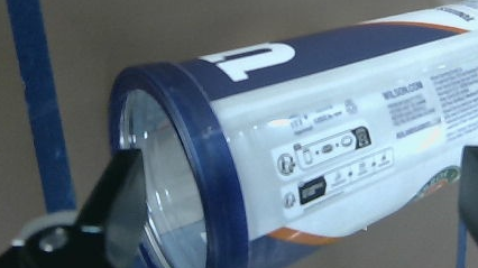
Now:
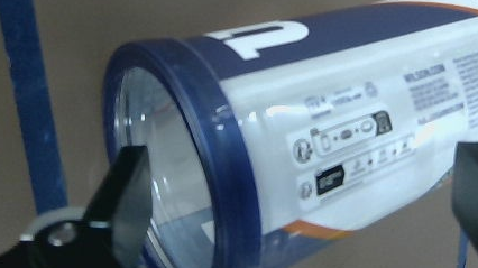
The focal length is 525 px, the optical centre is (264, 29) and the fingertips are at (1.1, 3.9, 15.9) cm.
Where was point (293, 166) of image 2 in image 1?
[277, 178]
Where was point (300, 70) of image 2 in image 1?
[284, 90]
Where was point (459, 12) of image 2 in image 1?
[439, 31]
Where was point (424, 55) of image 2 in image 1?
[404, 73]
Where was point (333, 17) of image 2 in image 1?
[319, 38]
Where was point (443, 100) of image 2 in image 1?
[421, 115]
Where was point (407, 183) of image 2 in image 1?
[388, 193]
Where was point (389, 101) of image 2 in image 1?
[368, 117]
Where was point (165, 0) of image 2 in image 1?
[165, 26]
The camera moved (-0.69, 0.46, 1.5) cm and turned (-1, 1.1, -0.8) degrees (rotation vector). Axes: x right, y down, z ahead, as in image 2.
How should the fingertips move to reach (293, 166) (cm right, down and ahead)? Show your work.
Match in image 1: (277, 178)
Lens distortion: small
Corrected for the turn = (277, 178) rotated by (1, -1.1, 0.8) degrees = (265, 168)
Parallax in x = 265 − 293 = -28 px
Pixels from centre = 265 − 264 = 1 px
Depth = (focal length × move right − pixels from centre × move ahead) / parallax = (525 × (-0.69) − 1 × 1.5) / (-28) = (-362.25 − 1.5) / (-28) = -363.75 / (-28) = 13.0 cm
Right of the camera = (x − centre x) × depth / focal length = (293 − 264) × 13.0 / 525 = 0.7 cm
Down from the camera = (y − centre y) × depth / focal length = (166 − 29) × 13.0 / 525 = 3.4 cm
From the fingertips = (right, down, depth) − fingertips = (0.7, 3.4, 13.0) − (1.1, 3.9, 15.9) = (-0.4, -0.5, -2.9) cm
Would the fingertips close on that exact spot? maybe
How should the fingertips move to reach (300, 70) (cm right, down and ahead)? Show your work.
Match in image 1: (284, 90)
Lens distortion: small
Corrected for the turn = (284, 90) rotated by (1, -1.1, 0.8) degrees = (273, 81)
Parallax in x = 273 − 300 = -27 px
Pixels from centre = 273 − 264 = 9 px
Depth = (focal length × move right − pixels from centre × move ahead) / parallax = (525 × (-0.69) − 9 × 1.5) / (-27) = (-362.25 − 13.5) / (-27) = -375.75 / (-27) = 13.9 cm
Right of the camera = (x − centre x) × depth / focal length = (300 − 264) × 13.9 / 525 = 1.0 cm
Down from the camera = (y − centre y) × depth / focal length = (70 − 29) × 13.9 / 525 = 1.1 cm
From the fingertips = (right, down, depth) − fingertips = (1.0, 1.1, 13.9) − (1.1, 3.9, 15.9) = (-0.1, -2.8, -2.0) cm
Would the fingertips close on that exact spot? no
